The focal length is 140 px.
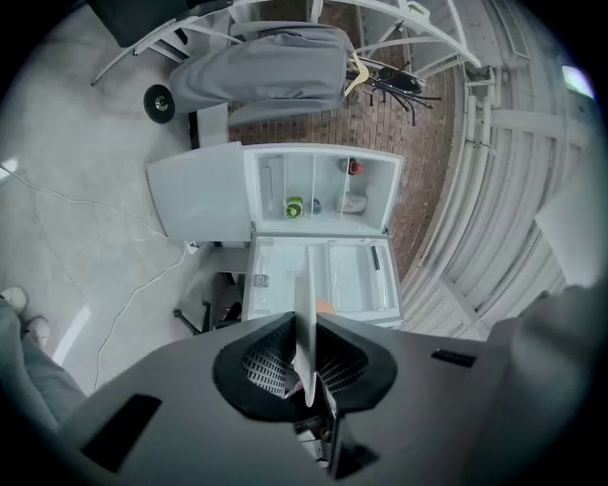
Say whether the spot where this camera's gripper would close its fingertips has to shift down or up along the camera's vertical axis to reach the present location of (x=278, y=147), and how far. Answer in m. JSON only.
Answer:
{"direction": "up", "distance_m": 0.495}

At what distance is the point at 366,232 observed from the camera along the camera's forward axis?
2.641 feet

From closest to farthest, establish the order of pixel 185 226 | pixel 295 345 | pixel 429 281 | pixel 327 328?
1. pixel 327 328
2. pixel 295 345
3. pixel 185 226
4. pixel 429 281

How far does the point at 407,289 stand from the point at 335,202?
175.1 centimetres

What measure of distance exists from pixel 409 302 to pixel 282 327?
240.2cm

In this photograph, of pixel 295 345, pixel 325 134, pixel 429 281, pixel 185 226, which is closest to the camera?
pixel 295 345

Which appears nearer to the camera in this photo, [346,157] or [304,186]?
[346,157]

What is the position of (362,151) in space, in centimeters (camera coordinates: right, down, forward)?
(29.3, -44.5, 59.2)

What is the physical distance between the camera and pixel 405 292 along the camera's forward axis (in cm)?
179.4

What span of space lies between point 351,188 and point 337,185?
0.396ft

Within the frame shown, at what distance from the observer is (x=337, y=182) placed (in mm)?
1068

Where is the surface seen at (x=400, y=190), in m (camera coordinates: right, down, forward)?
(0.961, -0.517, 1.188)

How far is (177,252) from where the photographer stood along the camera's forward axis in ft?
2.88

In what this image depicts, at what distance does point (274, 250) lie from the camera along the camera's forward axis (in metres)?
0.72

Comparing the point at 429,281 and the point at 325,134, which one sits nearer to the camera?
the point at 325,134

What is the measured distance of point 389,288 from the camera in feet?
2.06

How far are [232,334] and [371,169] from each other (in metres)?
1.07

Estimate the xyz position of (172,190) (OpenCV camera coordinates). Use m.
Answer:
(-0.697, -0.287, 0.591)

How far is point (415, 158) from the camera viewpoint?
3.344 ft

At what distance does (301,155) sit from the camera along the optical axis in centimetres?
95.6

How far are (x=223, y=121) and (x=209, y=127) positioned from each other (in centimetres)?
13.0

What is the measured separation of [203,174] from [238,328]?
2.474ft

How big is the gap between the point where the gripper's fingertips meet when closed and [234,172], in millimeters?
675

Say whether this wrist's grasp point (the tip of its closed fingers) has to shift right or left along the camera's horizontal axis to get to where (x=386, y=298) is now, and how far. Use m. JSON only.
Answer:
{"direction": "right", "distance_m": 0.398}

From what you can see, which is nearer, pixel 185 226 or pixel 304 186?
pixel 185 226

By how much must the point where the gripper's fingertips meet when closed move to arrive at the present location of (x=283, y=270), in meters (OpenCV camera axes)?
(-0.095, 0.076, 0.566)

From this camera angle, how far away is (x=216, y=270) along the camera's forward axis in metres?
1.14
